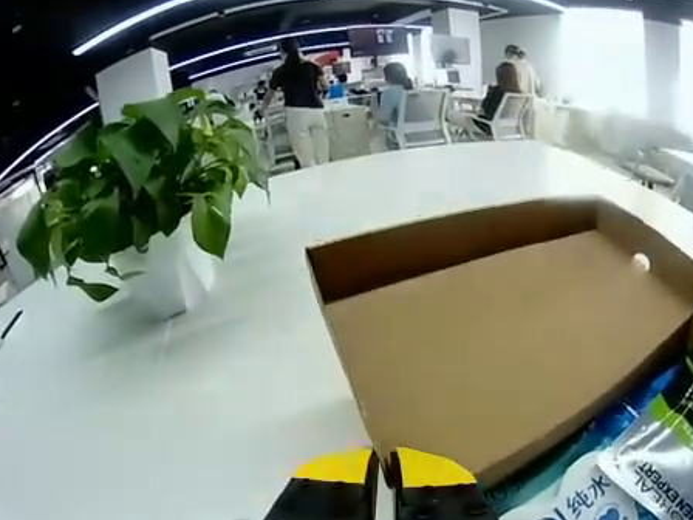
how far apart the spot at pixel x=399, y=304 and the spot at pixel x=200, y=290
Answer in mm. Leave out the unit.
335
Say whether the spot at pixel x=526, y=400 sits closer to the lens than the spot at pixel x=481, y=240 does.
Yes.
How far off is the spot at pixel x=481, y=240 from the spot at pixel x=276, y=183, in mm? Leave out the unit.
725
